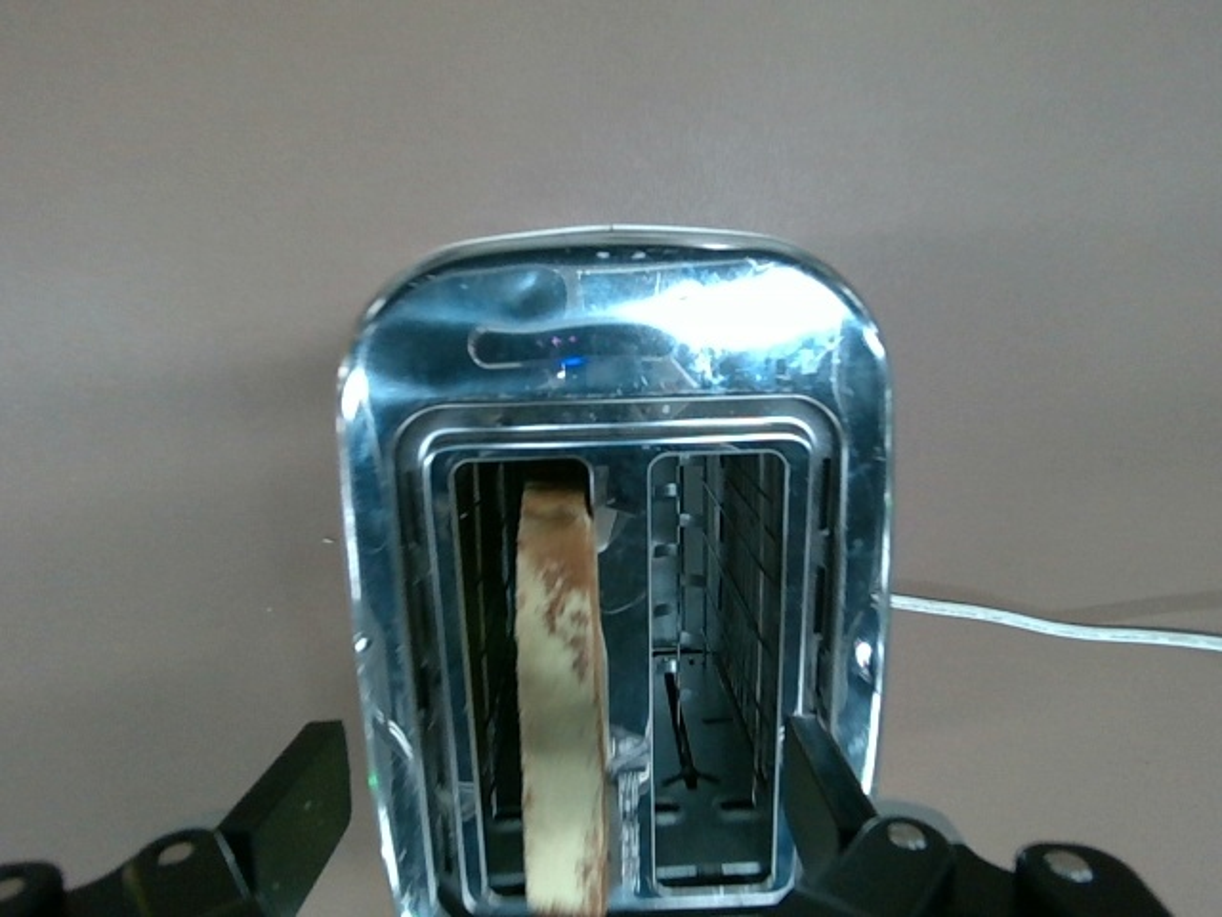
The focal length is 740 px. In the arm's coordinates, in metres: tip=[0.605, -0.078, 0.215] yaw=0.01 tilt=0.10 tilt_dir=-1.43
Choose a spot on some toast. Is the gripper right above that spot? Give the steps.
Toast: at (562, 688)
Where the gripper would land: (568, 702)
Gap right in the picture ≈ -0.002 m
Gap up in the picture ≈ 0.003 m
Picture right, in the arm's axes = (cos(yaw), sin(yaw)) = (cos(0.01), sin(0.01)) = (1.000, 0.010)
Picture up, in the arm's axes = (-sin(yaw), cos(yaw)) = (-0.010, 1.000)
Move = gap right × picture right + gap up × picture up = -0.002 × (1.000, 0.010) + 0.003 × (-0.010, 1.000) = (-0.002, 0.003) m
New position = tip + move = (0.605, -0.078) + (-0.002, 0.003) = (0.603, -0.075) m
Distance to move = √((-0.002)² + 0.003²) = 0.004 m
Lined up (within 0.02 m)? 0.004 < 0.02, so yes
